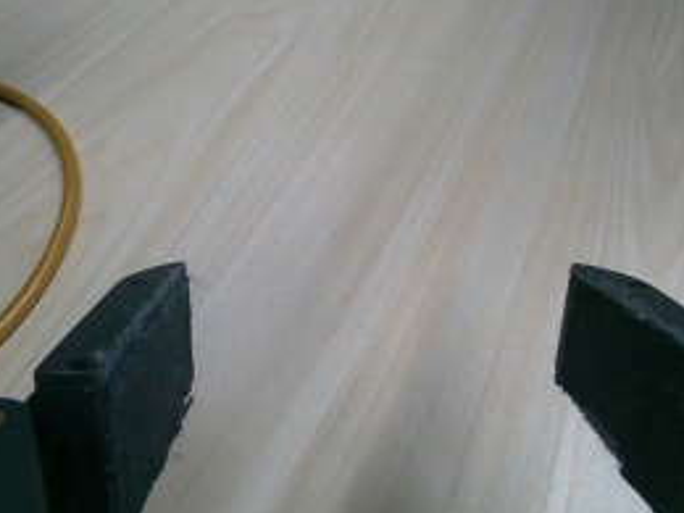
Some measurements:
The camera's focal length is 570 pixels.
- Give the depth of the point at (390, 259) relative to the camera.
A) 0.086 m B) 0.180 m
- B) 0.180 m
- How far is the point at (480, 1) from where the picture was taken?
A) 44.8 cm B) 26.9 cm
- B) 26.9 cm
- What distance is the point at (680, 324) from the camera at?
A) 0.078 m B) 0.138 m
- A) 0.078 m
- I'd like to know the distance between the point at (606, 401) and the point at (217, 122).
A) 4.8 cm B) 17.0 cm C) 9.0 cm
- B) 17.0 cm
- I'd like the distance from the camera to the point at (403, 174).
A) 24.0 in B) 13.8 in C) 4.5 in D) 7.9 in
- D) 7.9 in
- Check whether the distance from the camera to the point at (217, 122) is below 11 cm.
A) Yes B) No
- B) No
